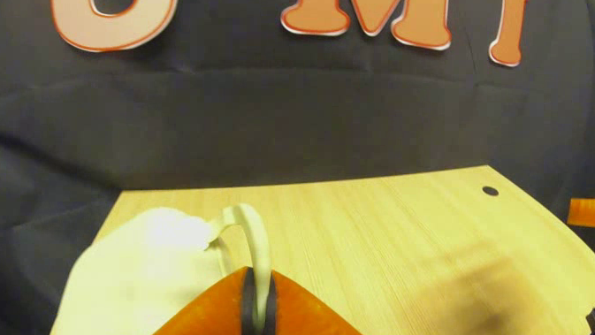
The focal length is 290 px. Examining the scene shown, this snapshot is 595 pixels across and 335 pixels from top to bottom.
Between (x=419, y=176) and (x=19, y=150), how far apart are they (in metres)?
0.990

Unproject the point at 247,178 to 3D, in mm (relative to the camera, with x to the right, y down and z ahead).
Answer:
(-107, 29, 607)

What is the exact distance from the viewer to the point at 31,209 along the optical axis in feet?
1.493

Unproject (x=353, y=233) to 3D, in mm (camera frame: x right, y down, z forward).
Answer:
(115, 152, 552)

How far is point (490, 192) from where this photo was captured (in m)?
0.673

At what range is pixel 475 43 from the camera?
19.58 inches

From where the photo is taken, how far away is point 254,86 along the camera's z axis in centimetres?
47.2

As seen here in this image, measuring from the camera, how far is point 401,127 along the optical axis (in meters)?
0.609

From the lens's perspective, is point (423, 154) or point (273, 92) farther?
point (423, 154)

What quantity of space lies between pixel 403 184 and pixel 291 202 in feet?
0.991

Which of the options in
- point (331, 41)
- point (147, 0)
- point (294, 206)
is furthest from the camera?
point (294, 206)

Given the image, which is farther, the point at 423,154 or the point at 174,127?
the point at 423,154

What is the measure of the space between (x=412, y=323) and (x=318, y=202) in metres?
0.359

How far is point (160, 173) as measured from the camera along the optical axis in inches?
21.07

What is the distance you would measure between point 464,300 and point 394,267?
0.160 m

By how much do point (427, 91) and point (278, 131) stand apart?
33.9 centimetres

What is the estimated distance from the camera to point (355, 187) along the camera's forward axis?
2.252 feet

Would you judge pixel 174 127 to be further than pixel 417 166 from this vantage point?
No

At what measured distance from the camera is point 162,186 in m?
0.564

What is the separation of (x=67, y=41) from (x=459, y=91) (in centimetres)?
81.3

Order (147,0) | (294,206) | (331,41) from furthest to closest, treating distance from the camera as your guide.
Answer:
1. (294,206)
2. (331,41)
3. (147,0)

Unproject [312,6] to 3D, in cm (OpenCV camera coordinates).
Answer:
(3.3, -29.4, 39.1)

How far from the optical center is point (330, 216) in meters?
0.594
